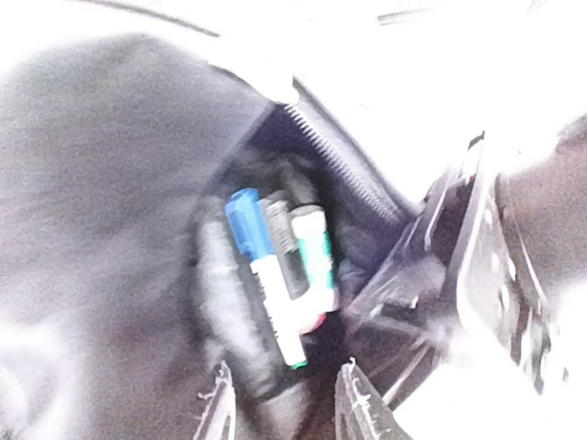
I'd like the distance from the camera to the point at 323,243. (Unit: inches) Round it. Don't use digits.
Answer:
eight inches
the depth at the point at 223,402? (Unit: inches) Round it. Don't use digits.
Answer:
three inches
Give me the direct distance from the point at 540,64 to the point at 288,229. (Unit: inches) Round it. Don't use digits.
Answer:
twenty-four inches
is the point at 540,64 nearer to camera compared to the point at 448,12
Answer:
yes
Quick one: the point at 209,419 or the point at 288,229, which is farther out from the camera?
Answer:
the point at 288,229
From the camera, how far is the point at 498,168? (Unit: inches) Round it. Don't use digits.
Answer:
three inches
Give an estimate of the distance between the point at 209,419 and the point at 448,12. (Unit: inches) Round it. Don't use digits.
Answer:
twenty-nine inches
